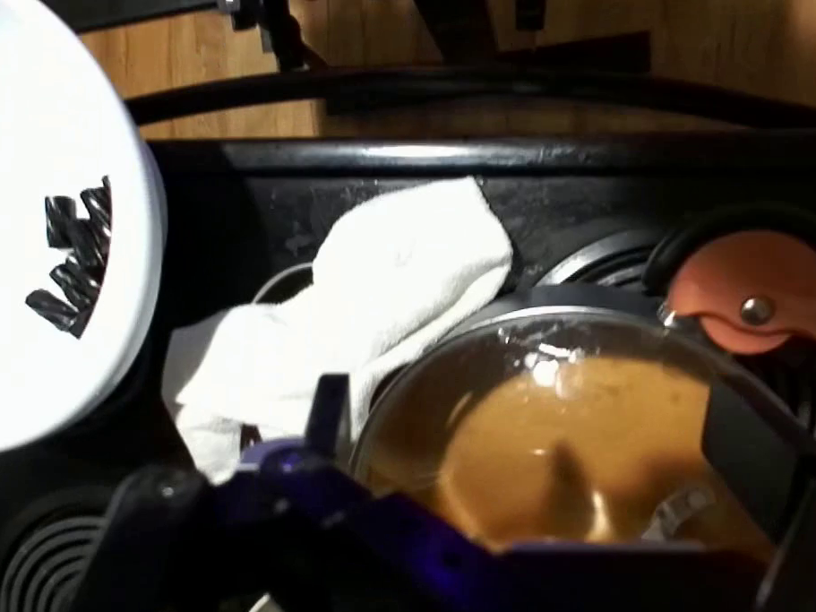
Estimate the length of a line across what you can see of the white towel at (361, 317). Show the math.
Actual size ≈ 25.8 cm
Edges: (184, 440), (499, 222)
Size in pixels = √((499 − 184)² + (440 − 222)²) = 383 px
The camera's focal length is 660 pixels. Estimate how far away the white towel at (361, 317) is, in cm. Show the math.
Depth = focal length × actual size / size in pixels = 660 × 25.8 / 383 = 44.5 cm
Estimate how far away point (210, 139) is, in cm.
47.4
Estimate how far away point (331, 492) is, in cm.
10.7
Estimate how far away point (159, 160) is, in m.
0.477
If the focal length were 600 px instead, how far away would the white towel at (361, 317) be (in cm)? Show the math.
Depth = focal length × actual size / size in pixels = 600 × 25.8 / 383 = 40.4 cm
